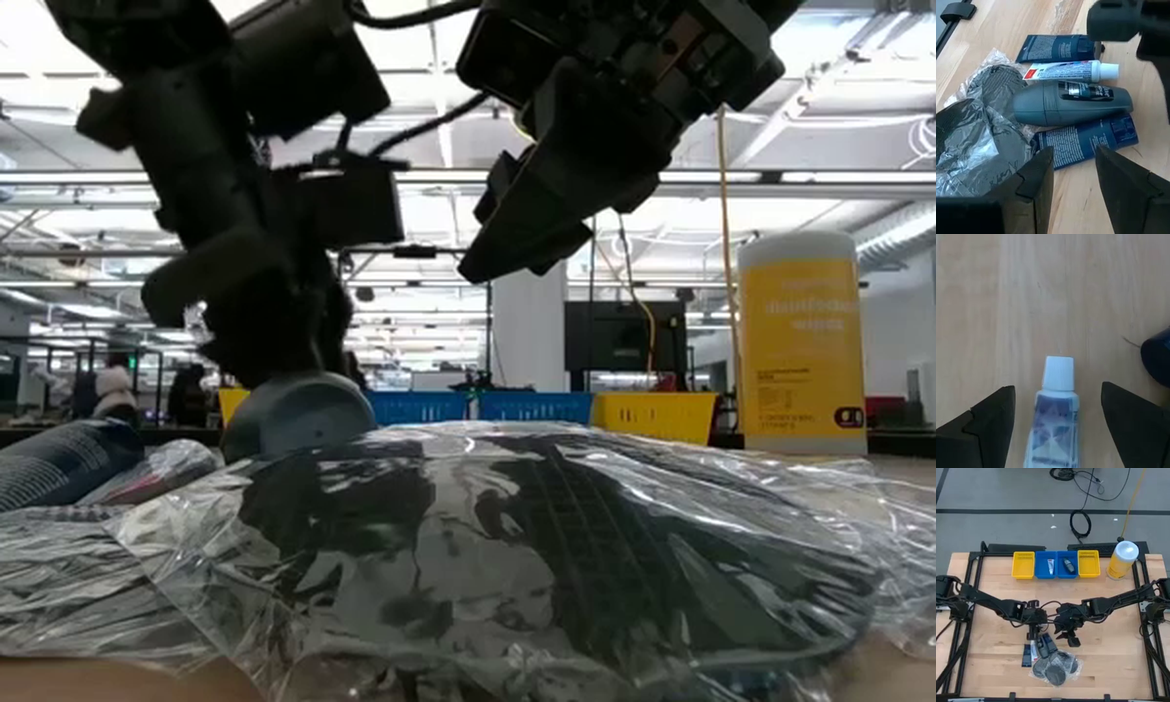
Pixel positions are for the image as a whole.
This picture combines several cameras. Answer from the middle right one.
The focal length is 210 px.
What would it take, sideways and vertically, for the arm to point at the small white tube at (1056, 409)?

1 millimetre to the left and 9 millimetres down

